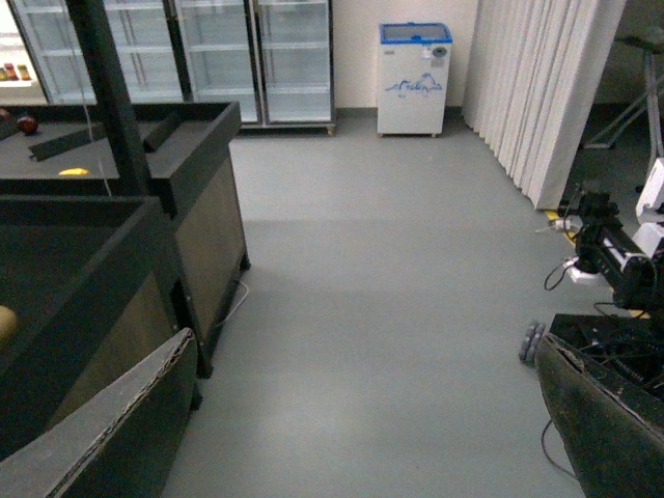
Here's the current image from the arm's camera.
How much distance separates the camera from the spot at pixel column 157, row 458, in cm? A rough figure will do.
Close to 8cm.
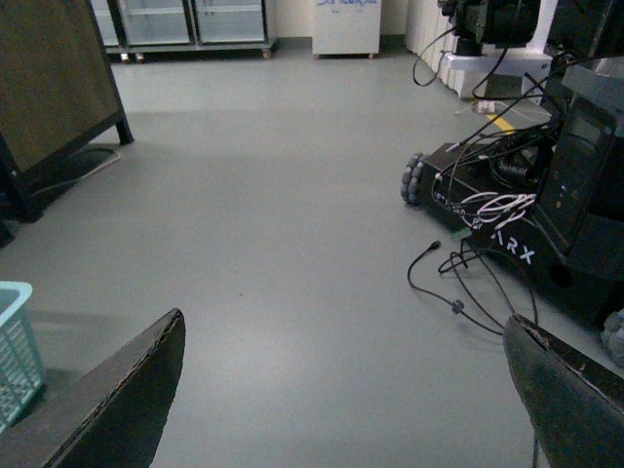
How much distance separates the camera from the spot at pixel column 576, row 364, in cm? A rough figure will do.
Close to 8cm.
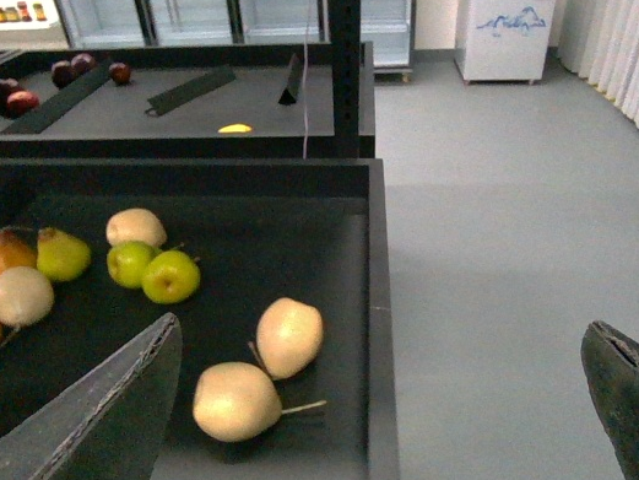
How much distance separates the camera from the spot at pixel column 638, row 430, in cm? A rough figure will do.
Close to 8cm.
